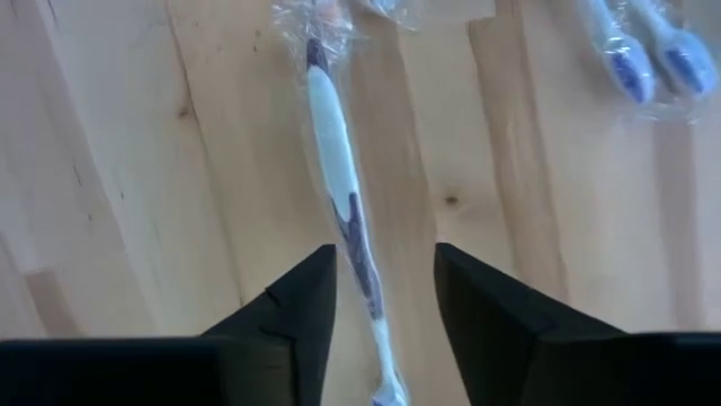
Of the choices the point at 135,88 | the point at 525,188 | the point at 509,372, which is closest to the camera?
the point at 509,372

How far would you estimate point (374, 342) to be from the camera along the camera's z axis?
17.2 cm

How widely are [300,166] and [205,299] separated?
72 mm

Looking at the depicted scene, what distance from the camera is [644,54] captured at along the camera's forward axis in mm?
155

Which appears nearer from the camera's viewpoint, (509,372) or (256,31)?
(509,372)

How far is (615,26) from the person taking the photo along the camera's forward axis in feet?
0.51

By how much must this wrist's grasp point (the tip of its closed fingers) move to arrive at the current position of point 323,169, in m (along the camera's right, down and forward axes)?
(-0.025, -0.031, 0.039)

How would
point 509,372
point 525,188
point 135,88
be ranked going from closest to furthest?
point 509,372 < point 135,88 < point 525,188

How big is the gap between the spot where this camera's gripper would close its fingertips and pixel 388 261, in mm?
58

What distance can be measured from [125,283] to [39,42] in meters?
0.10

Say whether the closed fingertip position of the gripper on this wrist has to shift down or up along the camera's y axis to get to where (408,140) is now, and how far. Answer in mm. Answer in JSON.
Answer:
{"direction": "up", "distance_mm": 44}

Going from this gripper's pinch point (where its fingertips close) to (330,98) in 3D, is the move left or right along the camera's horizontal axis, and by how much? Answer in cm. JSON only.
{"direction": "left", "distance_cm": 2.1}

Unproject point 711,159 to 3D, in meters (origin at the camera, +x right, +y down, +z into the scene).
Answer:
(0.170, -0.019, 0.175)

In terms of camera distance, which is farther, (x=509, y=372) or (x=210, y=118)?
(x=210, y=118)

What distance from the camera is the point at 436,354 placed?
17.7 cm

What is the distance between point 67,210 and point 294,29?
0.390 ft

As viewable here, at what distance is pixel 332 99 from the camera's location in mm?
140

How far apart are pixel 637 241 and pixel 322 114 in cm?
16.4

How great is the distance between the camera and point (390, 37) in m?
0.15

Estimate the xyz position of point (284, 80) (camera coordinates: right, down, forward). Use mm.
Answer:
(-30, -48, 149)

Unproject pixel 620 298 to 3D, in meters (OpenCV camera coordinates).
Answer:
(0.131, 0.050, 0.182)

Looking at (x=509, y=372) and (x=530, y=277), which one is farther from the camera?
(x=530, y=277)

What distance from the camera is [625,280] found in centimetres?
18.1

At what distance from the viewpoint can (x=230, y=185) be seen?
15.4 centimetres

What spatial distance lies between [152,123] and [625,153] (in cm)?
21.0

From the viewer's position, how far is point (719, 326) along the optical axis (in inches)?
7.51

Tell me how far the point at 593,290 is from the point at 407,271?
96 mm
